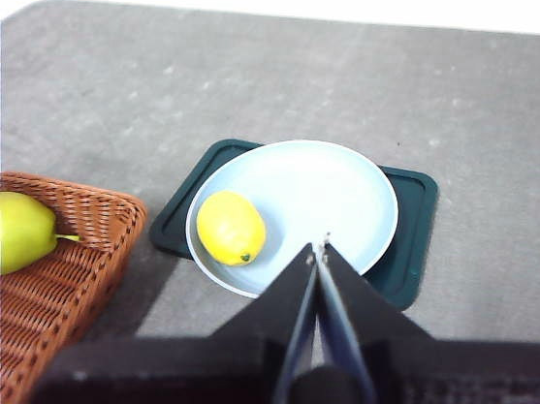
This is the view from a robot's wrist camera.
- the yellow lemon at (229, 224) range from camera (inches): 15
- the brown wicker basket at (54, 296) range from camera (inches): 15
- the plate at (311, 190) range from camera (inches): 18
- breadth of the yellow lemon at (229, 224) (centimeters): 7
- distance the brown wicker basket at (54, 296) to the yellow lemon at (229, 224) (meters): 0.17
